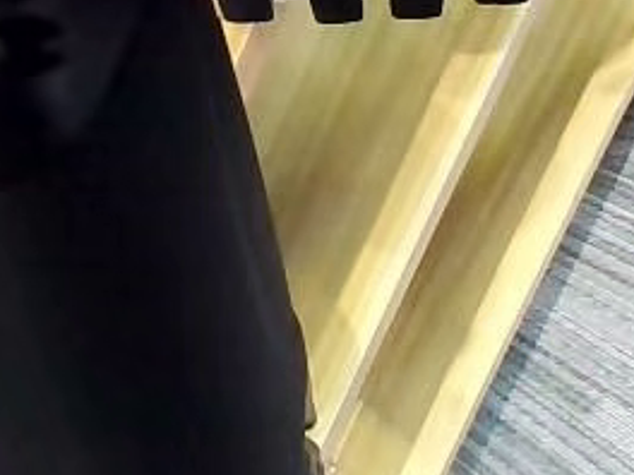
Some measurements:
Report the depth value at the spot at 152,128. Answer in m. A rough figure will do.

0.06 metres.

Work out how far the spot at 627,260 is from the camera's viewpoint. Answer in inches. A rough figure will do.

23 inches or so.

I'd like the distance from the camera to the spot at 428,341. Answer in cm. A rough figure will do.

It's about 57 centimetres away.

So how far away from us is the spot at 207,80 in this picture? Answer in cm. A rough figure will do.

Its depth is about 6 centimetres.

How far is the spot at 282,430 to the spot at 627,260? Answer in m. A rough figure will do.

My estimate is 0.57 metres.

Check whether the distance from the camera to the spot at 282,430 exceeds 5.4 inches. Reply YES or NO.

NO

